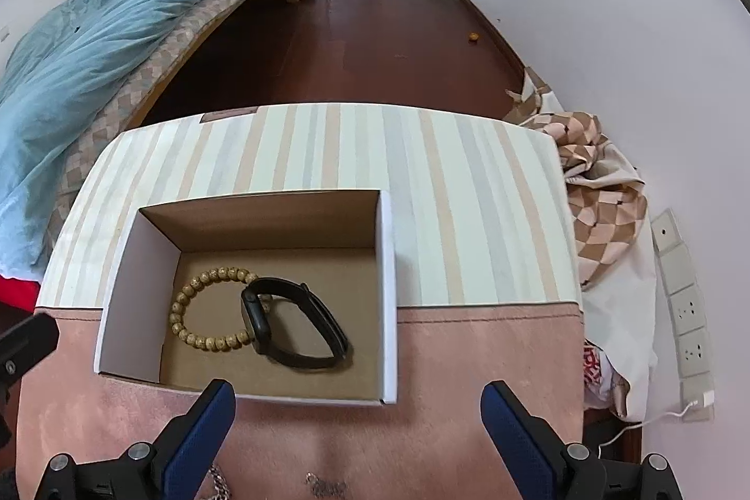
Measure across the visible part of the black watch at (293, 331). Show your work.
Actual span ≈ 7.1 cm
Opposite edges: (259, 278), (316, 368)
Span in the image = sqrt((316 - 259)^2 + (368 - 278)^2) = 107 px
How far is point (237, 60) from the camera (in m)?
1.109
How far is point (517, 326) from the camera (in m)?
0.222
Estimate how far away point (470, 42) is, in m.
1.138
